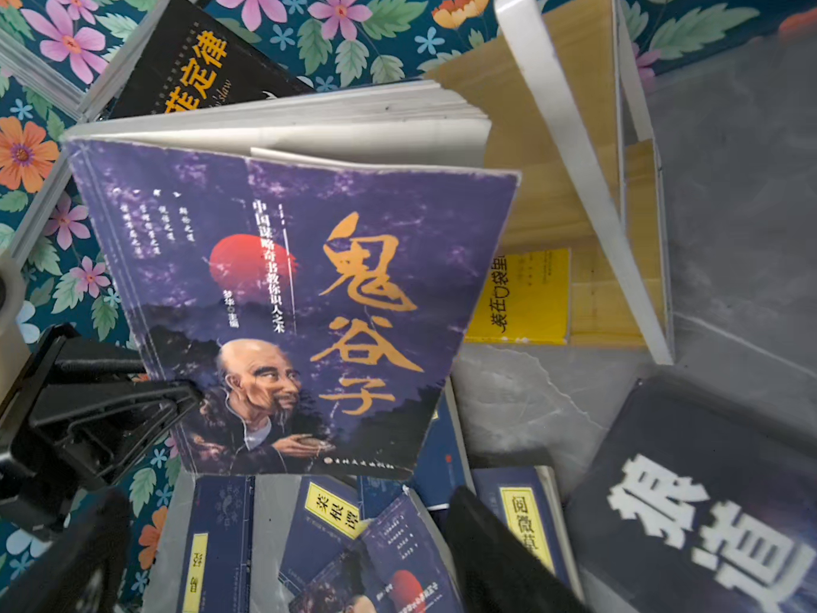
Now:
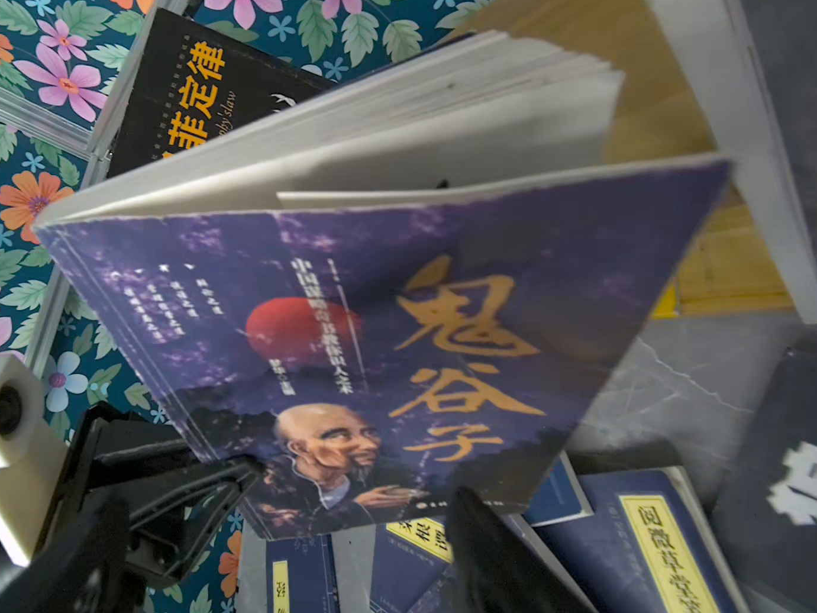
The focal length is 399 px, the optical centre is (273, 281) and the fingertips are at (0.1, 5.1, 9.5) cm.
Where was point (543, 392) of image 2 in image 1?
[421, 349]
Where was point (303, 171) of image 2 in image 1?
[272, 138]
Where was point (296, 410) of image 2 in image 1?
[237, 343]
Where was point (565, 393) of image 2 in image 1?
[436, 350]
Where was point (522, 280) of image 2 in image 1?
[403, 241]
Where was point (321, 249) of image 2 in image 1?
[275, 194]
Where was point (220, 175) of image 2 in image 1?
[213, 130]
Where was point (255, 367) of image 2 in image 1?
[211, 295]
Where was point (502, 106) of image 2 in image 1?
[414, 126]
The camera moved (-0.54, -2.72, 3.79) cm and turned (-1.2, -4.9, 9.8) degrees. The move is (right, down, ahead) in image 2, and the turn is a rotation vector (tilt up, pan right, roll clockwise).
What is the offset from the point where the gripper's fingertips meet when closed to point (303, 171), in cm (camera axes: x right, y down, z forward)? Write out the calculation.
Match in image 1: (272, 138)
Lens distortion: small, but non-square pixels can throw off triangulation
Depth by eye ≈ 9.6 cm
Right of the camera ≈ 0.7 cm
Down from the camera ≈ -2.5 cm
Offset = (right, down, depth) − fingertips = (0.7, -2.5, 9.6) − (0.1, 5.1, 9.5) = (0.6, -7.6, 0.1) cm
Between the fingers? no
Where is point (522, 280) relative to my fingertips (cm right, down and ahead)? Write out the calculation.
Match in image 1: (403, 241)
Lens distortion: small
With the camera's turn undone = (403, 241) rotated by (1.2, 4.9, -9.8) degrees = (432, 206)
Shift in x = 432 − 522 = -90 px
Pixels from centre = 432 − 273 = 159 px
Depth = (focal length × move right − pixels from centre × move ahead) / shift = (399 × (-0.54) − 159 × 3.79) / (-90) = (-215.46 − 602.61) / (-90) = -818.07 / (-90) = 9.1 cm
Right of the camera = (x − centre x) × depth / focal length = (522 − 273) × 9.1 / 399 = 5.7 cm
Down from the camera = (y − centre y) × depth / focal length = (280 − 281) × 9.1 / 399 = 0.0 cm
Offset = (right, down, depth) − fingertips = (5.7, 0.0, 9.1) − (0.1, 5.1, 9.5) = (5.6, -5.1, -0.4) cm
Between the fingers? no
